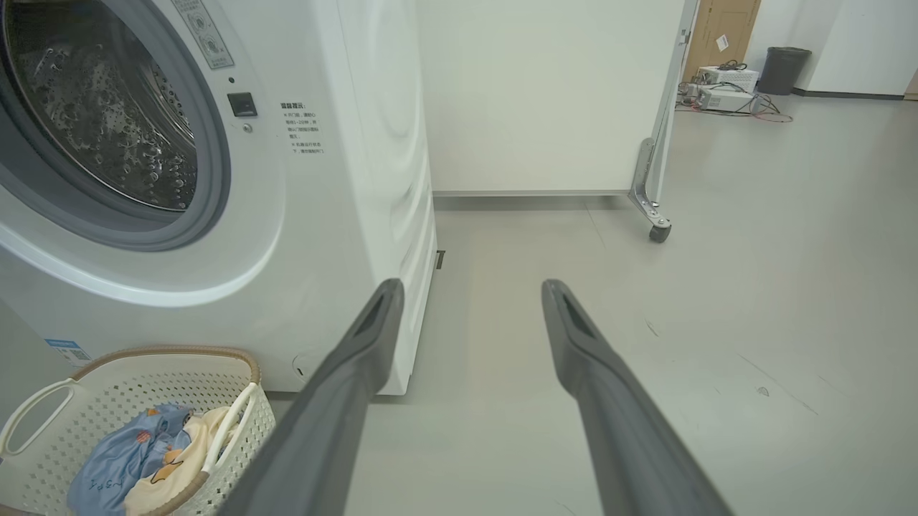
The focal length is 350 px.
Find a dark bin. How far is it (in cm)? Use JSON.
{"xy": [785, 59], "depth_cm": 216.7}
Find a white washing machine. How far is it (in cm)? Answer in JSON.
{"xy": [218, 206], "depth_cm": 38.5}
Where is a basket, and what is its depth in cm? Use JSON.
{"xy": [205, 378], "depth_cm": 52.0}
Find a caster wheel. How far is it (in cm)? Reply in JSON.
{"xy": [658, 231], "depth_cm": 90.8}
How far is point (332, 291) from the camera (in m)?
0.427
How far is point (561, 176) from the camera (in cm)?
99.9
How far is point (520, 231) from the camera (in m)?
1.003
